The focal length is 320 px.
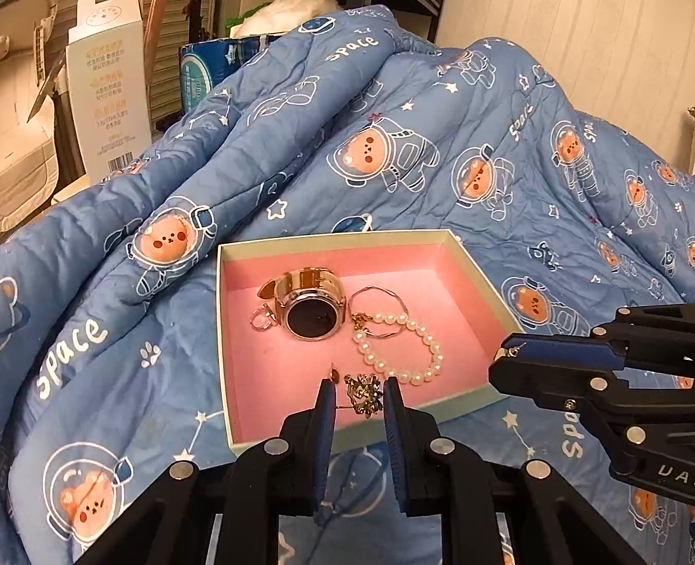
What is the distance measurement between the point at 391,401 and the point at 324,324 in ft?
0.411

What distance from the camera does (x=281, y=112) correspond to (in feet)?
0.847

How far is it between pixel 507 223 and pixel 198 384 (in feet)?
1.255

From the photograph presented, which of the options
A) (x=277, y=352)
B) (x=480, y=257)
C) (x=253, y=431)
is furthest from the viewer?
(x=480, y=257)

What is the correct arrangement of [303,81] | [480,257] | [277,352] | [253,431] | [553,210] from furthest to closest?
[553,210] → [480,257] → [303,81] → [277,352] → [253,431]

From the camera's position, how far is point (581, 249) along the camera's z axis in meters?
0.379

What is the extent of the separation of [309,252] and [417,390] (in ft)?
0.439

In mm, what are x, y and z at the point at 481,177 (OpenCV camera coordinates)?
(160, -130, 342)

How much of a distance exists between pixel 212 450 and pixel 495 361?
0.162 m

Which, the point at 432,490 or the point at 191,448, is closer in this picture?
the point at 432,490

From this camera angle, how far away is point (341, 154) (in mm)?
291

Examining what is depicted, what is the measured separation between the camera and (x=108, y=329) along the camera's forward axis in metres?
0.169

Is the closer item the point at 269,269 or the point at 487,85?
the point at 269,269

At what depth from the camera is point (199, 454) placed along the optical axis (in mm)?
150

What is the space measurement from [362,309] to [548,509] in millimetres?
215

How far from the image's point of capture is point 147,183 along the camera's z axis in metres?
0.220

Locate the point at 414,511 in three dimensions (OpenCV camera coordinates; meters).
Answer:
(0.016, 0.057, 0.062)

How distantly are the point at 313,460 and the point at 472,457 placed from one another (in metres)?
0.043

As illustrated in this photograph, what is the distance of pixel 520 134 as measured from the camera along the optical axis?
34.3 cm

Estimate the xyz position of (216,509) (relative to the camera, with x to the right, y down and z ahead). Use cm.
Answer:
(-3.6, 5.9, 6.2)

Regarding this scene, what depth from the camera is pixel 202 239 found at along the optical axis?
0.758ft

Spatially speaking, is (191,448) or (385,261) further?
(385,261)

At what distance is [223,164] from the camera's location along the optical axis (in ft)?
0.782
